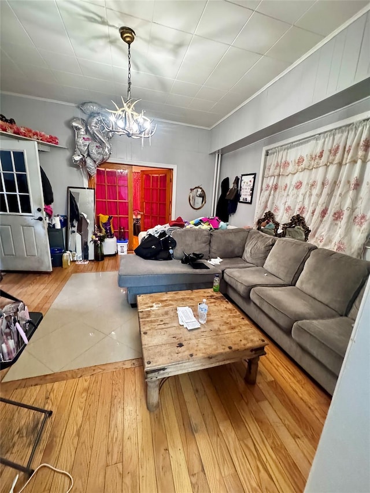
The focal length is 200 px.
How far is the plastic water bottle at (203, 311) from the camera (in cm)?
166.2
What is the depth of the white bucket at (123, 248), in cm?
450.4
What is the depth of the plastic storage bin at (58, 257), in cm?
363.3
